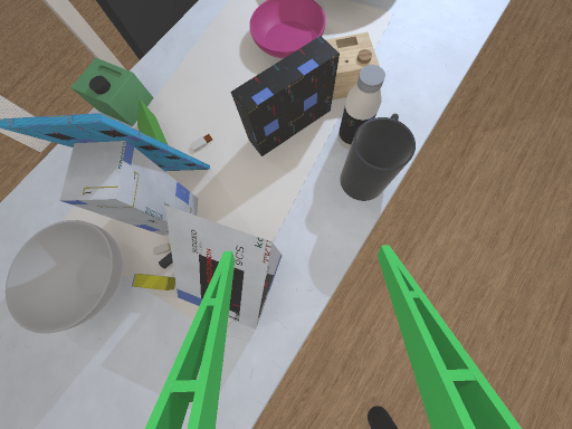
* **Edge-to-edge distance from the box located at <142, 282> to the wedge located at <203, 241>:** 0.4 inches
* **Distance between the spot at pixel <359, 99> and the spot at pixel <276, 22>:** 12.5 inches
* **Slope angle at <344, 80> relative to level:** 90 deg
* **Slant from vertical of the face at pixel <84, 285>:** 89 deg
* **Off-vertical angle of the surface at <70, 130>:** 16 deg
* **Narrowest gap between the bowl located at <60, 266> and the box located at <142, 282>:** 0.6 inches
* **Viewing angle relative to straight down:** 16 deg
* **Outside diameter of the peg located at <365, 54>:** 0.8 inches
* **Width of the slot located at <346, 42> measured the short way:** 0.7 inches
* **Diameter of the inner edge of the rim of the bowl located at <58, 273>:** 5.5 inches
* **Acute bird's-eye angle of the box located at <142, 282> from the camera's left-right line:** 6 deg
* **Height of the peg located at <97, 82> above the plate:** 0.4 inches
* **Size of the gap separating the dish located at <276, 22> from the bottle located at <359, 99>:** 6.1 inches
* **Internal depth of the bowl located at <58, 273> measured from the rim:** 2.3 inches
